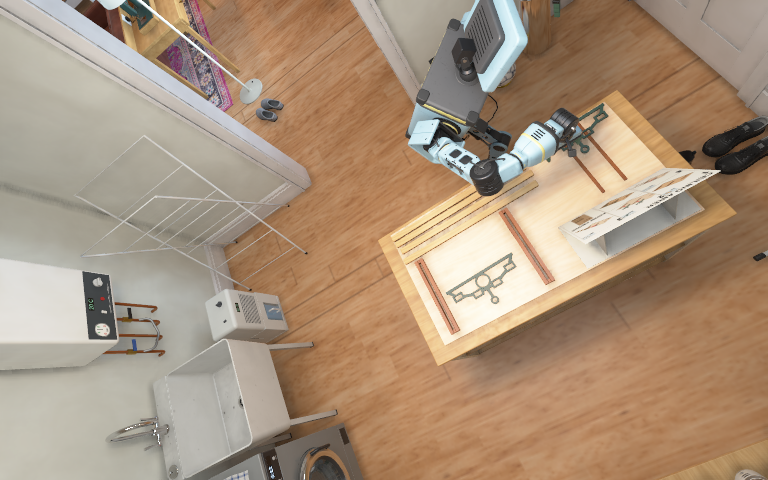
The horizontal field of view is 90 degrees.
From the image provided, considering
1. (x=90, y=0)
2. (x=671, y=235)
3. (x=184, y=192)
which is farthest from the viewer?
(x=90, y=0)

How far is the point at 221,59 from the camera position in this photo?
3754 millimetres

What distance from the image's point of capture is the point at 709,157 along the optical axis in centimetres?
210.4

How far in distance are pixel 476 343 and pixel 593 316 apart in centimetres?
99.6

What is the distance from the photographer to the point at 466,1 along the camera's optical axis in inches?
91.36

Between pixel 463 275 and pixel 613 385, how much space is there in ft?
3.78

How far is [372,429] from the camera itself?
2502 mm

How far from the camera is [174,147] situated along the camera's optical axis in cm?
234.6

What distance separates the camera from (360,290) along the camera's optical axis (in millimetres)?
2780

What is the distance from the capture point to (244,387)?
78.43 inches

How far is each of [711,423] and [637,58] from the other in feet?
6.84

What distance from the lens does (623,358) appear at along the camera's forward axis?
2045 millimetres

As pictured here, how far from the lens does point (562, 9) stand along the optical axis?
266.3 cm

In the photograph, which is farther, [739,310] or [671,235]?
[739,310]

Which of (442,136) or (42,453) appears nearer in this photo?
(442,136)

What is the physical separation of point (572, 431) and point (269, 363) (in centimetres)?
173.6

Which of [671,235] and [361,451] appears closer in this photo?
[671,235]

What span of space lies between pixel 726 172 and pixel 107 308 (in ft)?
10.79

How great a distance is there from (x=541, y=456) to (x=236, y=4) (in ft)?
16.51

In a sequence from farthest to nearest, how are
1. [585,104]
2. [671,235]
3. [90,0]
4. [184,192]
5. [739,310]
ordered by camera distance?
[90,0], [184,192], [585,104], [739,310], [671,235]

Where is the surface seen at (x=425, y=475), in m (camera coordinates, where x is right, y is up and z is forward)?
(0.250, -1.419, 2.306)

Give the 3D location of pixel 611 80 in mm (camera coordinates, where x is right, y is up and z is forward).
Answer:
(1435, 1006, 2414)

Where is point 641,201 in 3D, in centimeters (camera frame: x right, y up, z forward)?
(84.8, 12.7, 126.1)
